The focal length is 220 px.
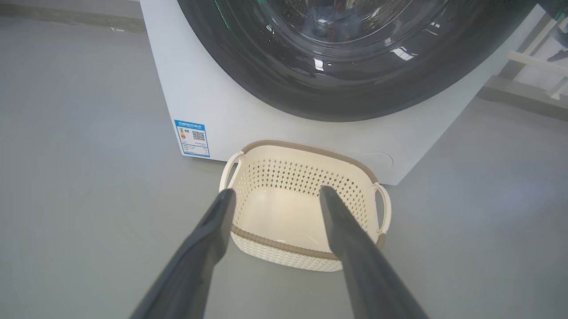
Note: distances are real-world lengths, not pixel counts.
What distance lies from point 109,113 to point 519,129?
1615 mm

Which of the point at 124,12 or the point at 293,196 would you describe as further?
the point at 124,12

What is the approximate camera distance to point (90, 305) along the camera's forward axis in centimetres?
32.2

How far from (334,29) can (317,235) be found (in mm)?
386

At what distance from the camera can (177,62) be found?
363mm

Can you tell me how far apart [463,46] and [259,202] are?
1.453 feet

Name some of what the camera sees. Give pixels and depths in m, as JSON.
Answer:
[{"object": "cream perforated basket", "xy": [306, 150], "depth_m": 0.452}, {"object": "round filter cap", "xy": [375, 161], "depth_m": 0.501}, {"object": "white washing machine", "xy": [213, 102], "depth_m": 0.415}, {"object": "blue energy sticker", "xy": [192, 138], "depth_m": 0.488}]

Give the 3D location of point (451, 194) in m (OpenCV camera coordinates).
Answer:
(0.472, 0.109, 0.602)

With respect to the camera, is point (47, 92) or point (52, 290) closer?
point (52, 290)

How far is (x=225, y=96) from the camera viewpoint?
15.90 inches

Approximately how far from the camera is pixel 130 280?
1.163 feet

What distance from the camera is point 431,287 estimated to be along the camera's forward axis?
415mm

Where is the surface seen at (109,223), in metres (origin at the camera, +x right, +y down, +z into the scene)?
(-0.337, 0.132, 0.412)

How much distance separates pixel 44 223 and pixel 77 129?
275mm

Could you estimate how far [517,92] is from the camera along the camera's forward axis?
1.110m

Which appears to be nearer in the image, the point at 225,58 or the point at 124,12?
the point at 225,58

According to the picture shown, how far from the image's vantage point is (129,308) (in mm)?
328

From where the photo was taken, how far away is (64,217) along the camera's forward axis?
40.6 cm
